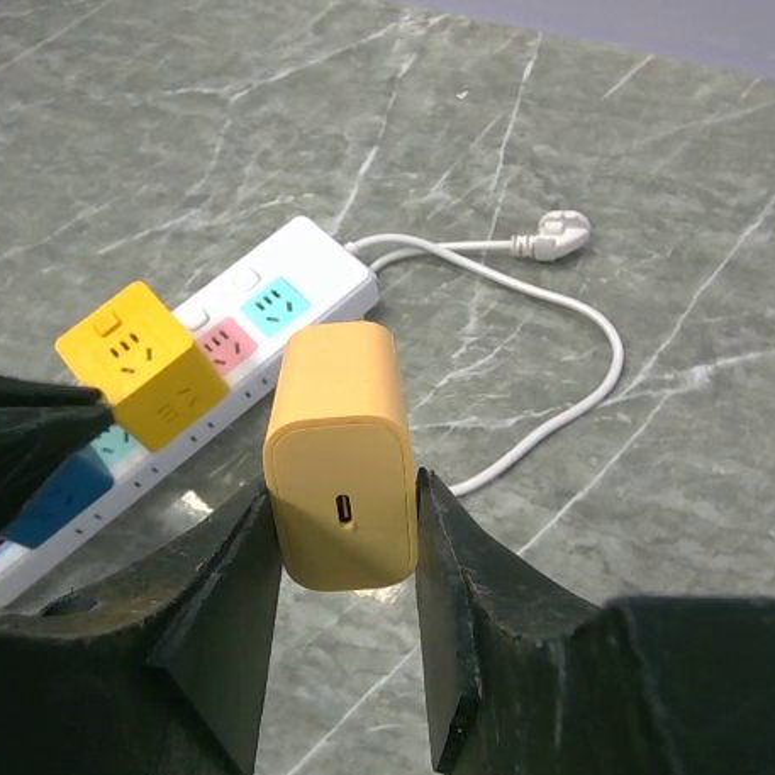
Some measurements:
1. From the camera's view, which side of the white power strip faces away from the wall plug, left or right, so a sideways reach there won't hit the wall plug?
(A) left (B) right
A
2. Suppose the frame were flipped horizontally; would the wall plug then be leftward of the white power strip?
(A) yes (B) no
A
